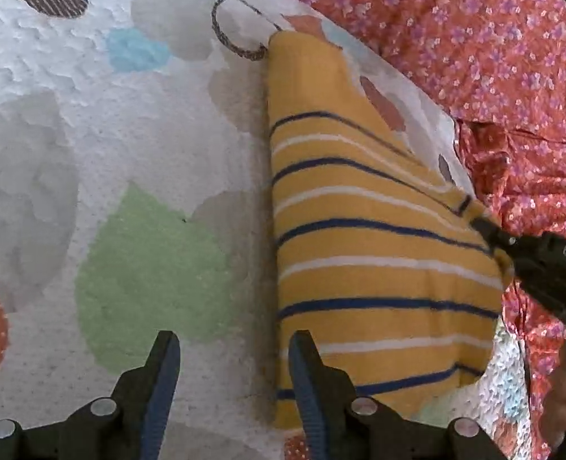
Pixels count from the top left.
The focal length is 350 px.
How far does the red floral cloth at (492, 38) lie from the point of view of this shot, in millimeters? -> 453 mm
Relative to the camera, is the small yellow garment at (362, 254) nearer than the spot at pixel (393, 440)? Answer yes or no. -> No
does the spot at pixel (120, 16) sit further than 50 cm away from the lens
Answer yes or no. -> No
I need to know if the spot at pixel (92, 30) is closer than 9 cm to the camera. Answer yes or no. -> No
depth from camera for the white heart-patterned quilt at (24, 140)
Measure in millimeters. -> 144 mm
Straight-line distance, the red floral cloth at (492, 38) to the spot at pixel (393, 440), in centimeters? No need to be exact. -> 64 cm
